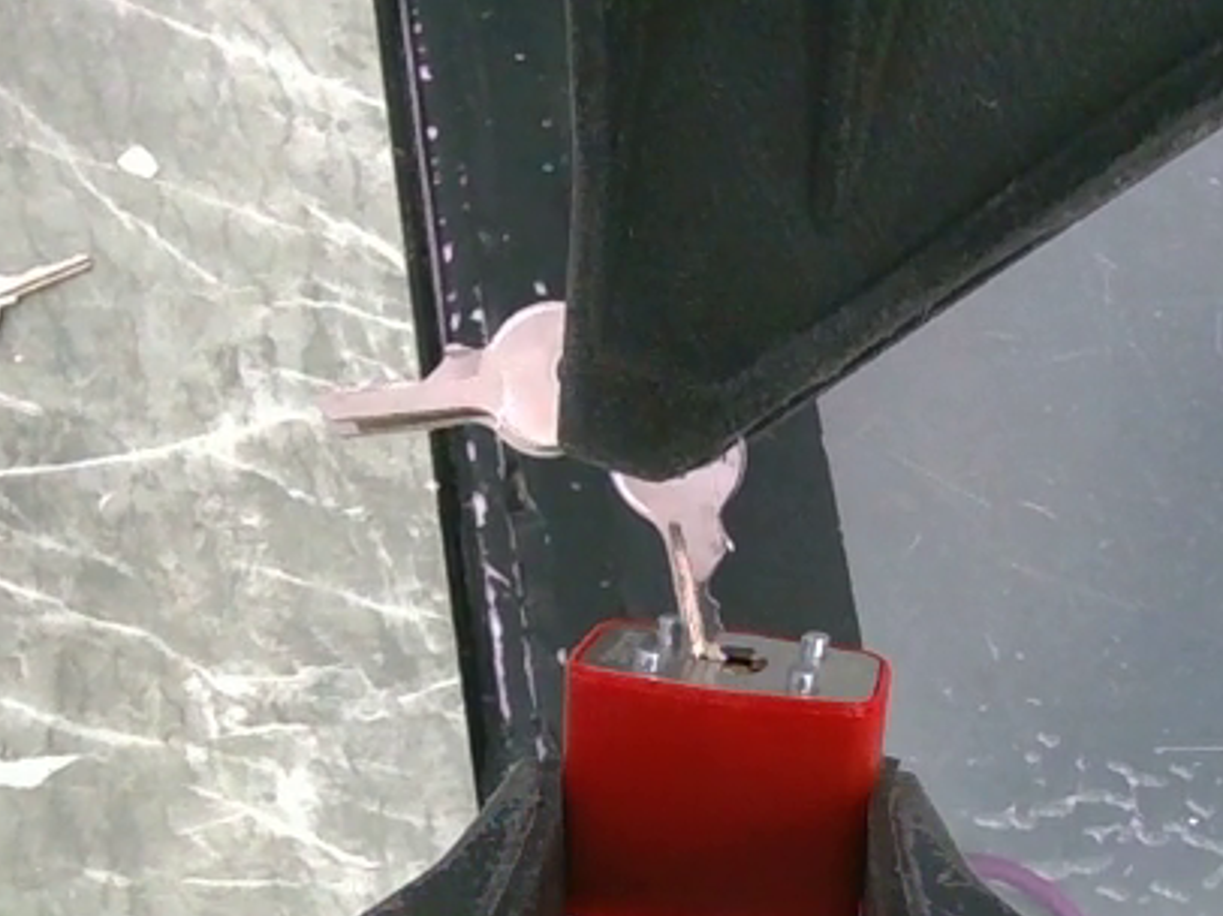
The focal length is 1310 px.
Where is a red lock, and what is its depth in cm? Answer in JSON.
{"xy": [718, 748], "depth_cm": 13.1}
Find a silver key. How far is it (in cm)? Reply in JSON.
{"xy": [489, 387], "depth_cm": 14.3}
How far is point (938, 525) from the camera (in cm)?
44.5
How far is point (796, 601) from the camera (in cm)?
41.9
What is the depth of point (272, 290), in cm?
38.3
